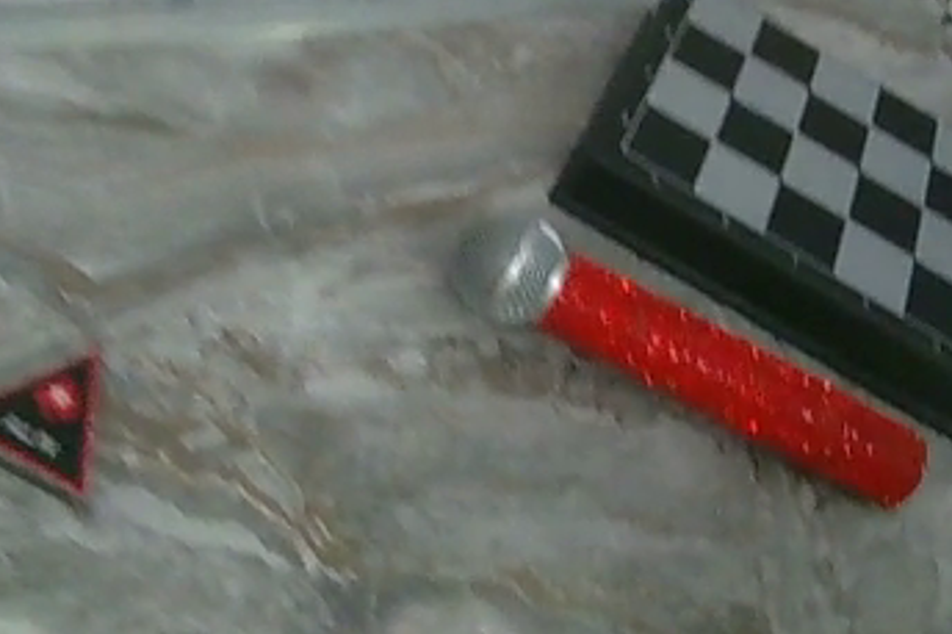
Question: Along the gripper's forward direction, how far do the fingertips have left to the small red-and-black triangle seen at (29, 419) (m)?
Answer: Approximately 0.247 meters.

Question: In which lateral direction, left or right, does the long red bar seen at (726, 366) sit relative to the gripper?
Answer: Right, no doubt.

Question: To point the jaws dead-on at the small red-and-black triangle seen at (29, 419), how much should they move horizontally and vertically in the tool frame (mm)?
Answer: Move 167 millimeters to the left and 183 millimeters down.

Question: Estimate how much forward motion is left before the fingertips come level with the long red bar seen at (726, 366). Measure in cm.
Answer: Close to 32.6 centimeters.

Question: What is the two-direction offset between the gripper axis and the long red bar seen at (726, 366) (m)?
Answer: In the gripper frame, pointing the fingers straight at the long red bar seen at (726, 366) calls for a shift of 0.107 meters to the right and 0.215 meters down.

